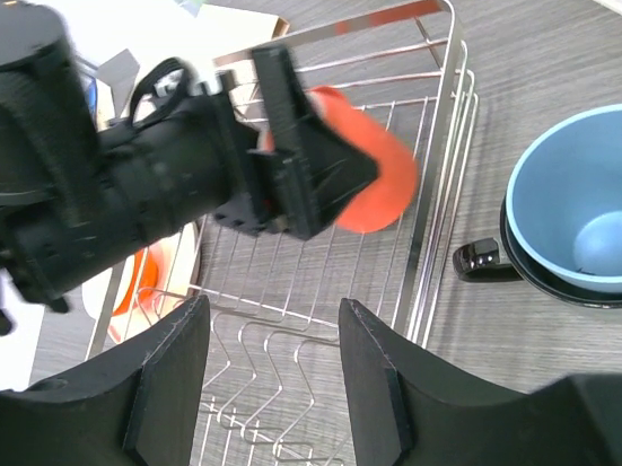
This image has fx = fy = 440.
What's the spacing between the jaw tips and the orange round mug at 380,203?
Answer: 179 mm.
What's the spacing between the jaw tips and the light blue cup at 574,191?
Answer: 193 mm.
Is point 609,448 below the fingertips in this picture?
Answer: Yes.
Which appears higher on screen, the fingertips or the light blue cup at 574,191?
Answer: The light blue cup at 574,191.
